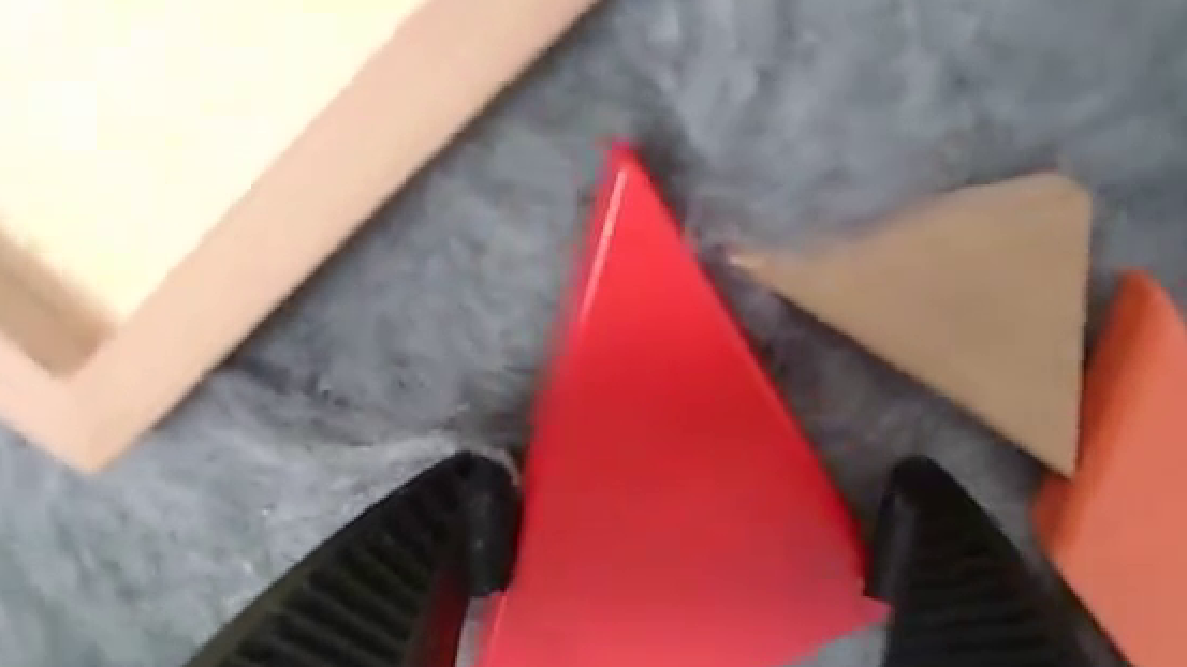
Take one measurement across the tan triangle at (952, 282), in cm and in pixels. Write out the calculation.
Actual size ≈ 2.3 cm
Endpoints: (898, 369), (1021, 176)
Size in the image = sqrt((1021 - 898)^2 + (369 - 176)^2) = 229 px
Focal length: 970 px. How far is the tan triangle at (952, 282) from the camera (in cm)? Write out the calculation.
Depth = focal length * actual size / size in the image = 970 * 2.3 / 229 = 9.7 cm
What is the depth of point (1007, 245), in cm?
9.8
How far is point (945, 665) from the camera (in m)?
0.087
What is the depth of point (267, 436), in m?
0.118
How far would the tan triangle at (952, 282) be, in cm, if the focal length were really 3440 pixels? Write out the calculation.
Depth = focal length * actual size / size in the image = 3440 * 2.3 / 229 = 34.6 cm
